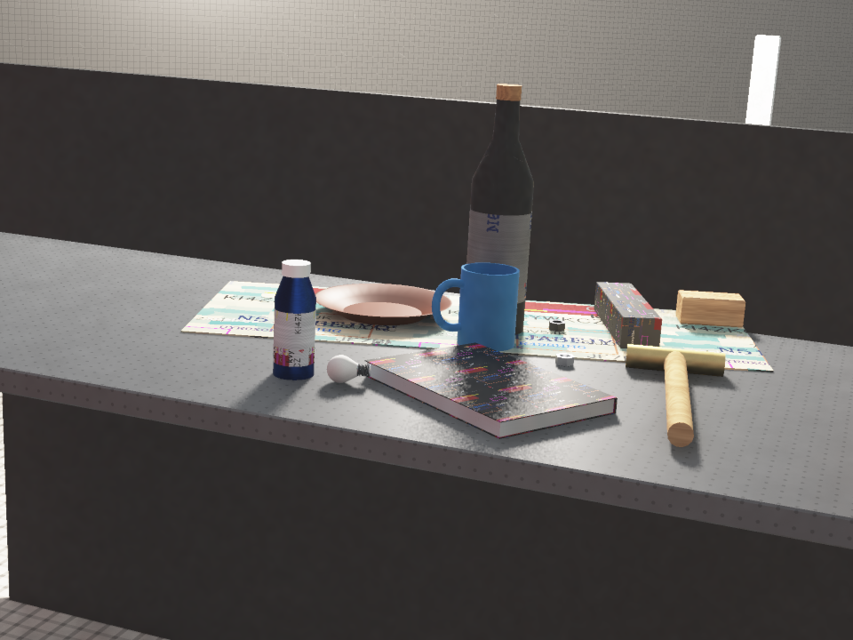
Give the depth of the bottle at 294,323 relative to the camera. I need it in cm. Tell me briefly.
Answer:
Approximately 133 centimeters.
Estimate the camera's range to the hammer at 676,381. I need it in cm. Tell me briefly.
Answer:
132 centimeters from the camera.
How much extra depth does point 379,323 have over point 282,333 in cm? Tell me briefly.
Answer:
Around 23 centimeters deeper.
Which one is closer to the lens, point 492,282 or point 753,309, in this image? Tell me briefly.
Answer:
Point 492,282 is the nearer one.
